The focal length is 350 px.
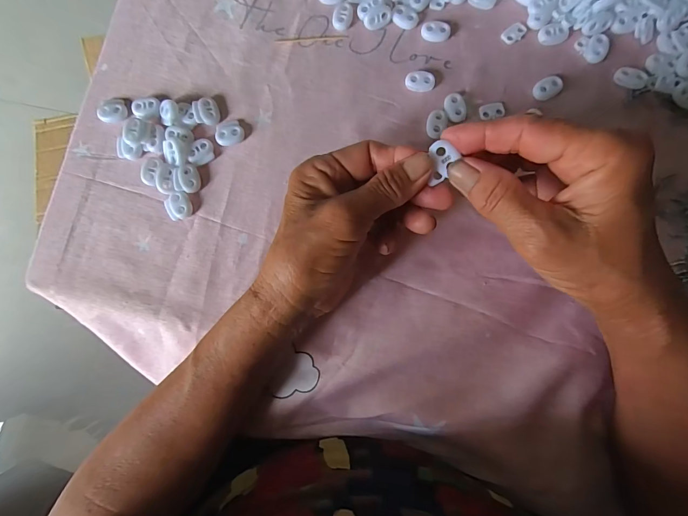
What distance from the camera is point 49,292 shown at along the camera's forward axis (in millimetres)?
270

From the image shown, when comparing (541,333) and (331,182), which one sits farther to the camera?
(541,333)

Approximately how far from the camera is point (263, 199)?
0.892ft

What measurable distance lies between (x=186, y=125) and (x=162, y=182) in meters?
0.049

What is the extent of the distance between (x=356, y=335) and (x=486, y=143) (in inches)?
6.01

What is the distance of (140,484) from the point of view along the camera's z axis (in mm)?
217

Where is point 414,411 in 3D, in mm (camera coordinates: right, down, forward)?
(49, 107, 247)

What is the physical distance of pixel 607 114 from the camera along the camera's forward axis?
0.270 m

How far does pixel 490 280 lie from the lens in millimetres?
259

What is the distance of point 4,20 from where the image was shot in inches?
40.51

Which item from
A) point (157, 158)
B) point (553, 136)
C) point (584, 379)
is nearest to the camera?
point (553, 136)

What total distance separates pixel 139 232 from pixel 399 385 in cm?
22.7

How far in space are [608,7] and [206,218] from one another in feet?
1.128

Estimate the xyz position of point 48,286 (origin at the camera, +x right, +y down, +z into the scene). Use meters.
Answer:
(-0.225, 0.022, 0.269)

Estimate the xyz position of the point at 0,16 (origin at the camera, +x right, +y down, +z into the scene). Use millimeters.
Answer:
(-998, -702, 1026)

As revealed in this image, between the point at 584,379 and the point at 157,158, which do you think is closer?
the point at 584,379

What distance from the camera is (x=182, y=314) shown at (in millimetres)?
264

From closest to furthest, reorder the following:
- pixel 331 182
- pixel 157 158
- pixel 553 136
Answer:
pixel 553 136, pixel 331 182, pixel 157 158

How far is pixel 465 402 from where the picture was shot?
24.3 centimetres

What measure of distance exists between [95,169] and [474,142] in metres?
0.283

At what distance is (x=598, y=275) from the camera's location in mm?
167

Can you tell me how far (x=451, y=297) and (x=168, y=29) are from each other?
1.031 ft
